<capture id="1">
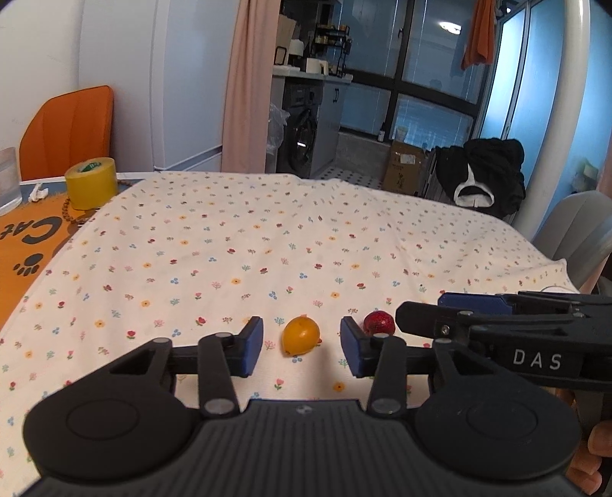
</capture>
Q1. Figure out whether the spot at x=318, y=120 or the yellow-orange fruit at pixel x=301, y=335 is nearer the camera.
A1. The yellow-orange fruit at pixel x=301, y=335 and the spot at x=318, y=120 differ in depth, and the closer of them is the yellow-orange fruit at pixel x=301, y=335.

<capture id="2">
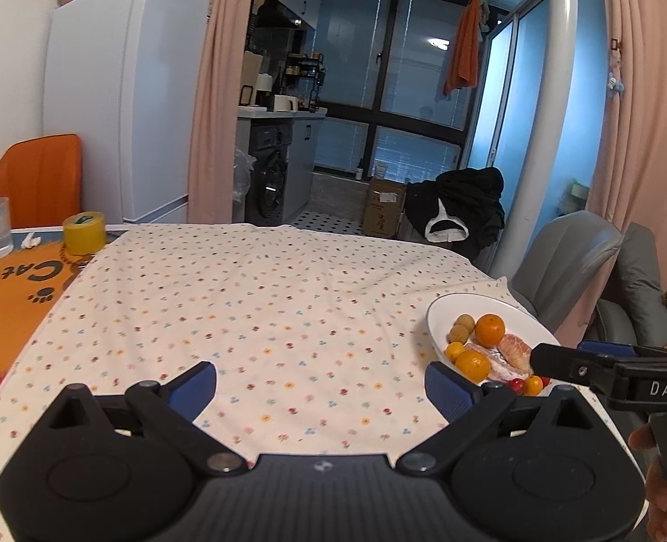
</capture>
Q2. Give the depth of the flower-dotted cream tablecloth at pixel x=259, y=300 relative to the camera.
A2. Measured from the camera, the flower-dotted cream tablecloth at pixel x=259, y=300 is 42 centimeters away.

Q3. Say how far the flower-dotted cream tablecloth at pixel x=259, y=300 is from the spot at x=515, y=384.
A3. Straight-line distance, the flower-dotted cream tablecloth at pixel x=259, y=300 to the spot at x=515, y=384: 32 centimeters.

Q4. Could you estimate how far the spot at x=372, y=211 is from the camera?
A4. Looking through the camera, the spot at x=372, y=211 is about 263 centimeters away.

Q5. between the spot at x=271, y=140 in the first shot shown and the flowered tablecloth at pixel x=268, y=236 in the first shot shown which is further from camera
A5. Out of the spot at x=271, y=140 in the first shot shown and the flowered tablecloth at pixel x=268, y=236 in the first shot shown, the one further from the camera is the spot at x=271, y=140 in the first shot shown.

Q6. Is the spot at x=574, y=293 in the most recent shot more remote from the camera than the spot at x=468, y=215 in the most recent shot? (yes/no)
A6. no

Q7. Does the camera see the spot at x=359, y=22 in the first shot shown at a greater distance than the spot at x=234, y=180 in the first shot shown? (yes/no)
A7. yes

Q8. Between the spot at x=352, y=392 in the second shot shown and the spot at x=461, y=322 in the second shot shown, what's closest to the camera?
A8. Weighing the spot at x=352, y=392 in the second shot shown against the spot at x=461, y=322 in the second shot shown for camera distance, the nearer is the spot at x=352, y=392 in the second shot shown.

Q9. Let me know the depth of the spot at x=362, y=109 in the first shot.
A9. The spot at x=362, y=109 in the first shot has a depth from the camera of 246 centimeters.

